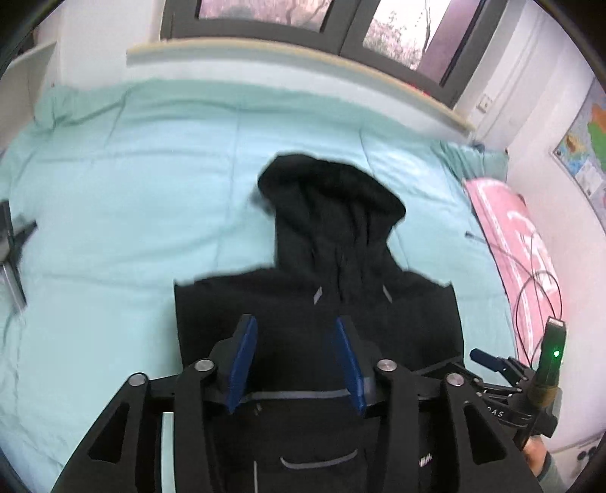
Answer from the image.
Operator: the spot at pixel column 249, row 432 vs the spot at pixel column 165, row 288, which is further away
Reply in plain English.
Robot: It's the spot at pixel column 165, row 288.
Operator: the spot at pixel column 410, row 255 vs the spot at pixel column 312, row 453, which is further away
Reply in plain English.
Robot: It's the spot at pixel column 410, row 255.
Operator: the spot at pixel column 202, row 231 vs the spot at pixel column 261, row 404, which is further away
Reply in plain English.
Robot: It's the spot at pixel column 202, row 231.
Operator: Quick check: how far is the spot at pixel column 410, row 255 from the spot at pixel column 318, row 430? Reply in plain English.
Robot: Close to 38.0 cm.
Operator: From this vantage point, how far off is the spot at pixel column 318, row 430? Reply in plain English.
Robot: Approximately 23.5 cm.
